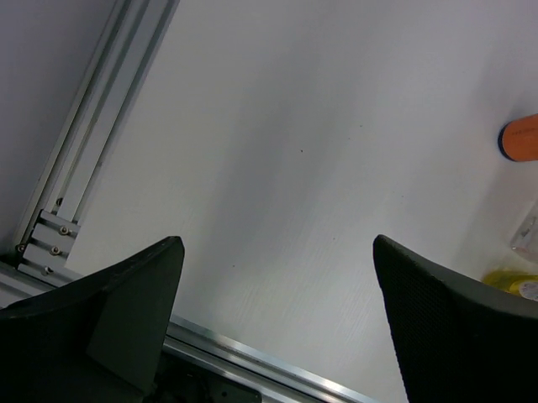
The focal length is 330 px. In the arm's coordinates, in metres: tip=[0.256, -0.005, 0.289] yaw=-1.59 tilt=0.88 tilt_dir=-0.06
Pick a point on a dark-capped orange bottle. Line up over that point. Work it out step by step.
Dark-capped orange bottle: pixel (518, 136)
Going straight down, the gripper lands at: (265, 218)
Gap right in the picture ~ 0.310 m
Gap up in the picture ~ 0.103 m
Picture right, in the arm's axes = (cos(yaw), sin(yaw)) = (cos(-1.59), sin(-1.59)) = (-0.019, -1.000)
Picture up, in the arm's axes = (-sin(yaw), cos(yaw)) = (1.000, -0.019)
Move = gap right * picture right + gap up * picture up = 0.310 * (-0.019, -1.000) + 0.103 * (1.000, -0.019) = (0.097, -0.312) m
Target = tip + move = (0.256, -0.005) + (0.097, -0.312) = (0.353, -0.317) m
Length of the move = sqrt(0.097**2 + (-0.312)**2) = 0.327 m
Lined up to begin with (within 0.02 m)? 0.327 >= 0.02, so no
